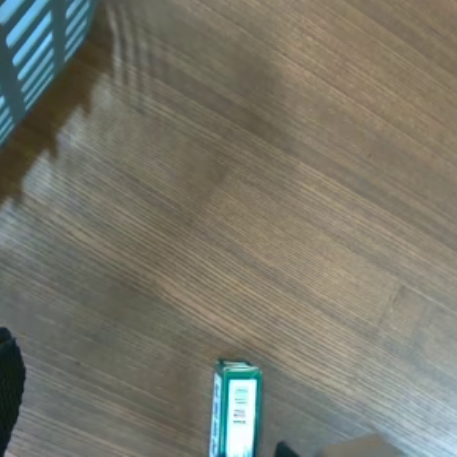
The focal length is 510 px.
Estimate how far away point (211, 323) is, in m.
0.353
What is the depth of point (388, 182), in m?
0.414
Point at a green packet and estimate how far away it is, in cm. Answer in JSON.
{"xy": [237, 408], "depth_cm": 31.8}
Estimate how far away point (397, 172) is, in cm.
41.7
